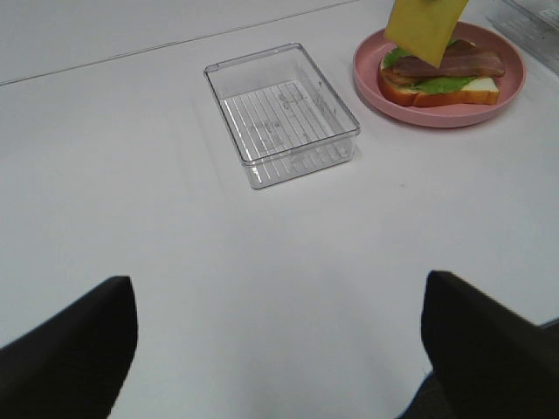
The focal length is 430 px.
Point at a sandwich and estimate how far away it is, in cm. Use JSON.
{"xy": [410, 82], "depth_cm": 53.1}
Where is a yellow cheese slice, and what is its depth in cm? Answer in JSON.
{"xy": [420, 26], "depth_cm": 48.2}
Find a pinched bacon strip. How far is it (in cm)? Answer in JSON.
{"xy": [465, 60], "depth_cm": 53.9}
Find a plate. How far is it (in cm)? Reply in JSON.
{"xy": [373, 48], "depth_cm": 60.7}
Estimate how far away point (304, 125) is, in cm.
53.6
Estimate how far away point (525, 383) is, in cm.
7.6
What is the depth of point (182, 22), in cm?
72.3
